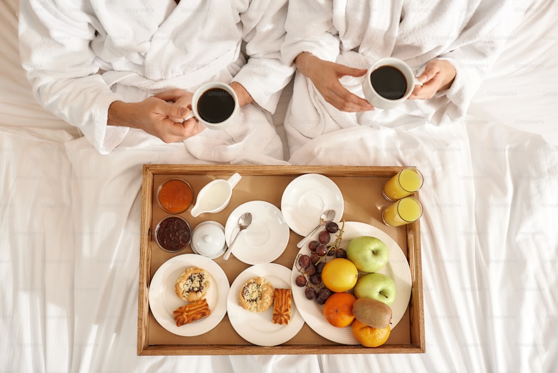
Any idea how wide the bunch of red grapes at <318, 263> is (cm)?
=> About 10.4 centimetres, judging by the image.
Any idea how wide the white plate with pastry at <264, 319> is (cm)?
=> About 17.9 centimetres, judging by the image.
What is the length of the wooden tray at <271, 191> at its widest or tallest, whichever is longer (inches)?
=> About 24.8 inches.
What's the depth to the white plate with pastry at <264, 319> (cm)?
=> Maybe 103.8 centimetres.
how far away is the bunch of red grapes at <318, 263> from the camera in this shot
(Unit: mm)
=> About 1046 millimetres from the camera.
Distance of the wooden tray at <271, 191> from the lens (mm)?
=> 1111 millimetres, roughly.
